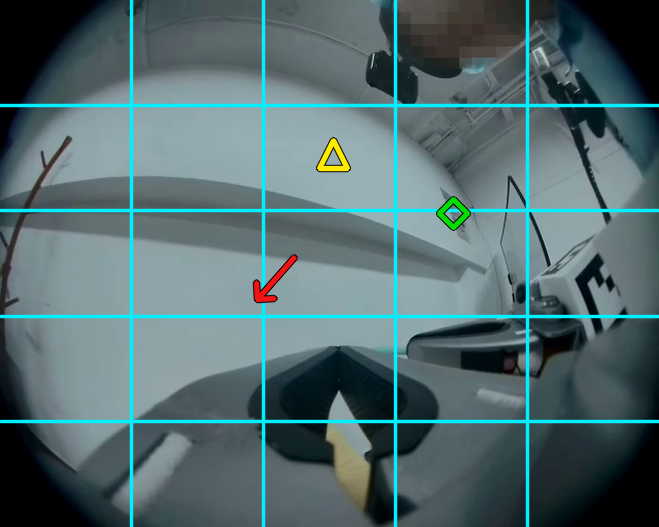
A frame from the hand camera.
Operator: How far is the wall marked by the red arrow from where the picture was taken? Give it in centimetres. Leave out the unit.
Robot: 47.8
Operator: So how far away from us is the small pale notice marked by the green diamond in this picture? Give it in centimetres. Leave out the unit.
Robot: 124.0
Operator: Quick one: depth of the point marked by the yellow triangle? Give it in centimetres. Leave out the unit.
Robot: 63.5
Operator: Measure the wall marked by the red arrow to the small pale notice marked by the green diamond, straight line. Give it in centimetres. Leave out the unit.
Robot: 172.6
